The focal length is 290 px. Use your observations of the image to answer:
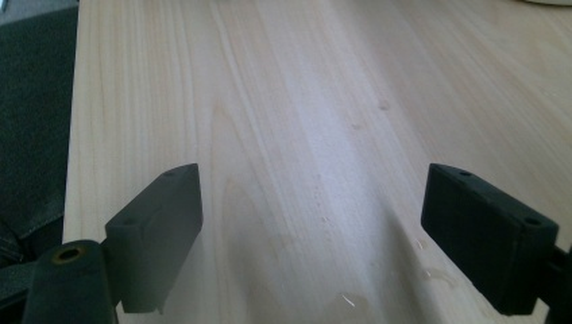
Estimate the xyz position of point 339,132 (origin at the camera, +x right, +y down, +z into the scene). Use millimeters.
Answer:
(25, -13, 138)

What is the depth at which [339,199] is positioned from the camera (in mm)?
123

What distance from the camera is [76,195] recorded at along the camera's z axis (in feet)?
0.414

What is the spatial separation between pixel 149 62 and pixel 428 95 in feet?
0.491

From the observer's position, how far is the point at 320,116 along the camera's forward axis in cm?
14.3

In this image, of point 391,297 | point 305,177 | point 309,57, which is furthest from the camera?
point 309,57

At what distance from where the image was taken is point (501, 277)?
0.198 ft

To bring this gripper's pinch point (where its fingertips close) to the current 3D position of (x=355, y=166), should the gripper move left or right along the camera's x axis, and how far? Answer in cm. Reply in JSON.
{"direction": "right", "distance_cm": 2.2}

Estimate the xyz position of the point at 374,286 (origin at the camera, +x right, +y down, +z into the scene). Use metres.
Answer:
(0.033, 0.046, 0.108)

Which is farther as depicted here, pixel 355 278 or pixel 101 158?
pixel 101 158

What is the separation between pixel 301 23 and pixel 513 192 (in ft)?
0.454

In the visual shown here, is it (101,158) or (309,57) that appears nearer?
(101,158)

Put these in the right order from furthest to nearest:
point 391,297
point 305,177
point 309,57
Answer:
1. point 309,57
2. point 305,177
3. point 391,297

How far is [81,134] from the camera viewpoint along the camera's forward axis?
0.140 m

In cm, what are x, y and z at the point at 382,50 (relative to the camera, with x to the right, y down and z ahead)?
(5.4, -6.2, 16.2)

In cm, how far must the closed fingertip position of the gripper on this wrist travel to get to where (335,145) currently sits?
3.0

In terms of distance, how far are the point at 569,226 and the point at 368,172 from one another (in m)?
0.080

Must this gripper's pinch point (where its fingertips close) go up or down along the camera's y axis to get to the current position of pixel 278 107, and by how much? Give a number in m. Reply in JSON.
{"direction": "up", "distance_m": 0.033}

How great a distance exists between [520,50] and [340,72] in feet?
0.330

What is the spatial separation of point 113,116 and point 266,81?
0.078 metres

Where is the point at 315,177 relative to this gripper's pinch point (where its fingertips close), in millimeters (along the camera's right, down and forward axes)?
(4, 0, 16)

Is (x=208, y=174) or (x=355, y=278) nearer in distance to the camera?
(x=355, y=278)

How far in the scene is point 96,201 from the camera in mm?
125

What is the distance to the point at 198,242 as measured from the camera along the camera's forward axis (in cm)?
11.6

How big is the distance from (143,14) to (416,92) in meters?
0.167

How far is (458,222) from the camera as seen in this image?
74 mm

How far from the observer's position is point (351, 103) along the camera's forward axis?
0.479ft
